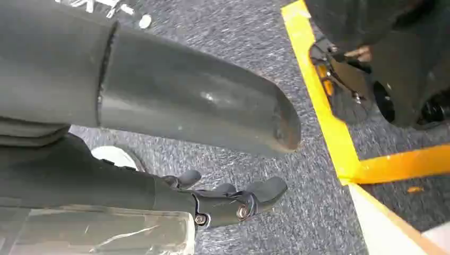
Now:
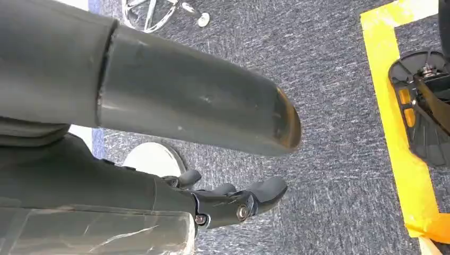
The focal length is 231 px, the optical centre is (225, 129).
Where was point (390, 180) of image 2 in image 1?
[322, 142]
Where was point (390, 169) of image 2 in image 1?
[321, 133]
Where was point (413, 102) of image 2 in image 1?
[328, 73]
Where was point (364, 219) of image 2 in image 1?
[307, 179]
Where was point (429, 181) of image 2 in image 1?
[349, 137]
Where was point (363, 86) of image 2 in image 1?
[291, 68]
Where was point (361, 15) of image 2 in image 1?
[282, 9]
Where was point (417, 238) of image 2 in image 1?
[347, 185]
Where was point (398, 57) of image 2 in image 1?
[314, 40]
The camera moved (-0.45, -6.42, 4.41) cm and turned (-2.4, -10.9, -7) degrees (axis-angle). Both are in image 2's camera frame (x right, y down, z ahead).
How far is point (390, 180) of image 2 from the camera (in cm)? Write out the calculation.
Same point in image 1: (322, 142)
Lens distortion: small
Corrected for the turn = (322, 142) rotated by (2.4, 10.9, 7) degrees = (376, 149)
Parallax in y = 149 − 180 = -31 px
Pixels from centre = 149 − 129 = 20 px
Depth = (focal length × move down − pixels from centre × move ahead) ÷ parallax = (231 × (-6.42) − 20 × 4.41) ÷ (-31) = (-1483.02 − 88.2) ÷ (-31) = -1571.22 ÷ (-31) = 50.7 cm
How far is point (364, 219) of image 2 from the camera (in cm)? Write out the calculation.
Same point in image 1: (307, 179)
Lens distortion: small
Corrected for the turn = (307, 179) rotated by (2.4, 10.9, 7) degrees = (353, 186)
Parallax in y = 186 − 219 = -33 px
Pixels from centre = 186 − 129 = 57 px
Depth = (focal length × move down − pixels from centre × move ahead) ÷ parallax = (231 × (-6.42) − 57 × 4.41) ÷ (-33) = (-1483.02 − 251.37) ÷ (-33) = -1734.39 ÷ (-33) = 52.6 cm
